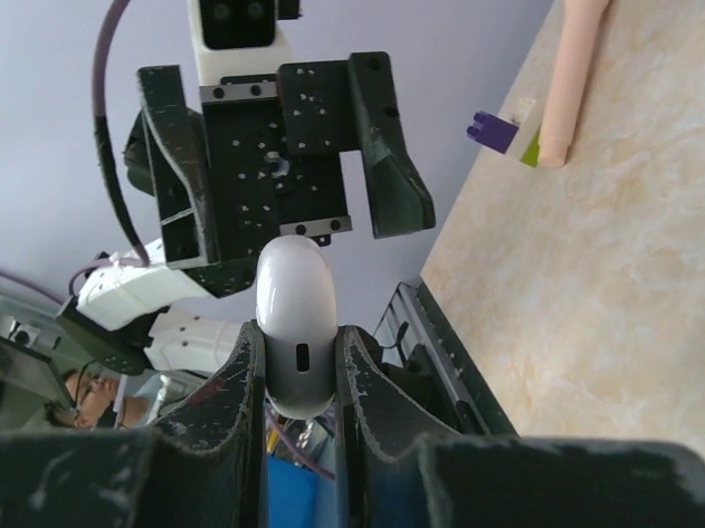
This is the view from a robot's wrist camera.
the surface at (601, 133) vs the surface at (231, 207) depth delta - 0.21 m.
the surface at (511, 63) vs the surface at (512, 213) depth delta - 0.19 m.
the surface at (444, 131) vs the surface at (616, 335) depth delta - 0.43 m.
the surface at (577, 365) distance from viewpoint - 0.38 m.
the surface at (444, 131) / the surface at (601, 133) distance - 0.35 m.
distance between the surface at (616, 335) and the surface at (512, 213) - 0.24 m.
